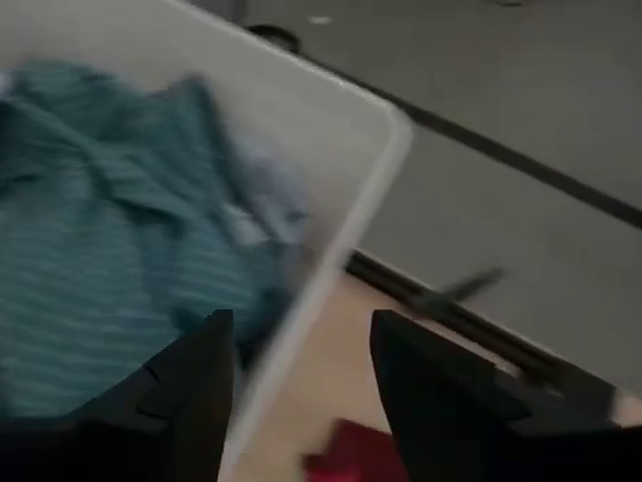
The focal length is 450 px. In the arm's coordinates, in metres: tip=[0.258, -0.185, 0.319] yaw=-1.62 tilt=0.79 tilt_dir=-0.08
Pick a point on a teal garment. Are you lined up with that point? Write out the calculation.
Teal garment: at (51, 276)
Spot straight below the gripper: (259, 422)
Offset right in the picture ~ -0.122 m
Offset up in the picture ~ 0.061 m
Picture right, in the arm's axes = (cos(yaw), sin(yaw)) = (cos(-1.62), sin(-1.62)) = (-0.049, -0.999)
Picture up, in the arm's axes = (-sin(yaw), cos(yaw)) = (0.999, -0.049)
Move = offset right * picture right + offset up * picture up = -0.122 * (-0.049, -0.999) + 0.061 * (0.999, -0.049) = (0.067, 0.119) m
Target = tip + move = (0.258, -0.185) + (0.067, 0.119) = (0.325, -0.066) m
Distance to move = sqrt(0.067**2 + 0.119**2) = 0.137 m
Lined up (within 0.02 m)? 0.137 >= 0.02, so no
